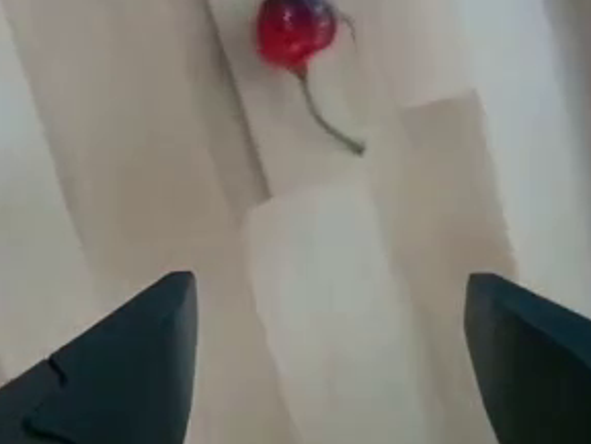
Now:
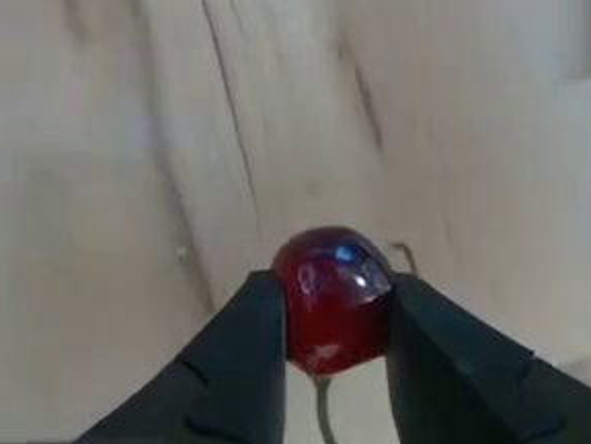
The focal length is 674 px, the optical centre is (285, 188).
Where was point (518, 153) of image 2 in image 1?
out of view
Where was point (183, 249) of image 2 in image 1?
[204, 17]
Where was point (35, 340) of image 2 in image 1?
[99, 82]
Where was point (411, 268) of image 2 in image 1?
[351, 34]
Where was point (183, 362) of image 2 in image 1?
on the gripper
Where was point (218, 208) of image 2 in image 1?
out of view
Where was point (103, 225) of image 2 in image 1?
out of view
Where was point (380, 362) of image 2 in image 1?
[334, 98]
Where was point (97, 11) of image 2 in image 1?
out of view
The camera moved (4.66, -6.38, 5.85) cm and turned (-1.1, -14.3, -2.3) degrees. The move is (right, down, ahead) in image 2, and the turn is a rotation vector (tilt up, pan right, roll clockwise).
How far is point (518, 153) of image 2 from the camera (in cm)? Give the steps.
In image 1: out of view, so can't triangulate
Depth ≈ 12.9 cm
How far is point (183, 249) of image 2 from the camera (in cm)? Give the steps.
In image 1: (204, 17)
Lens distortion: small
Without the rotation = (204, 17) rotated by (1.1, 14.3, 2.3) degrees = (380, 3)
Shift in y = 3 − 249 = -246 px
Pixels from centre = 3 − 188 = -185 px
Depth = (focal length × move down − pixels from centre × move ahead) / shift = (674 × (-6.38) − (-185) × 5.85) / (-246) = (-4300.12 − (-1082.25)) / (-246) = -3217.87 / (-246) = 13.1 cm
